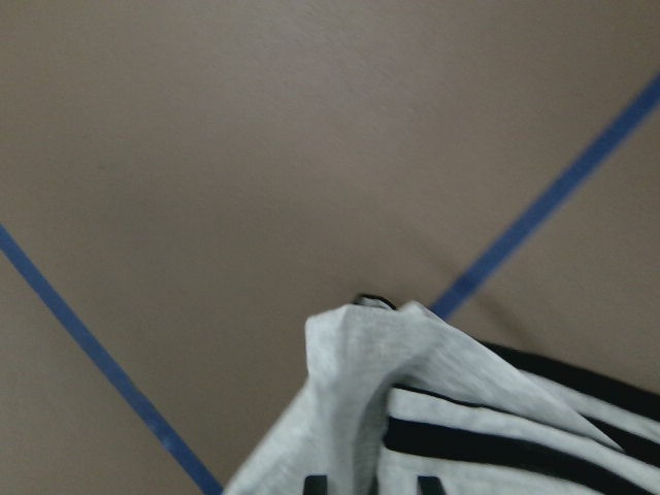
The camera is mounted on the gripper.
- Tell me the distance between the camera and the surface at (x=199, y=38). Answer in centimetres. Reply in plain English.
- I'd say 26.6 cm.
- how far away is the surface at (x=548, y=228) from the camera in this shot
Answer in centimetres. Reply in plain English.
- Close to 22.6 cm.
- Range to the surface at (x=537, y=27) in centimetres? Reply in plain English.
- Estimated at 23.6 cm.
- does the surface at (x=212, y=64) sit further than 12 cm away from the lens
Yes or no?
- Yes
- Are the camera and the surface at (x=57, y=416) more than 50 cm apart? Yes or no?
- No
- Depth to the surface at (x=538, y=56), please. Answer in centimetres. Reply in plain English.
- 23.5 cm or so.
- So how far is the surface at (x=538, y=56) from the surface at (x=537, y=27) in centimetres? Reply in plain English.
- The distance is about 1.5 cm.
- What's the camera's distance to the surface at (x=417, y=107) in centimetres? Reply in plain English.
- Roughly 23.8 cm.
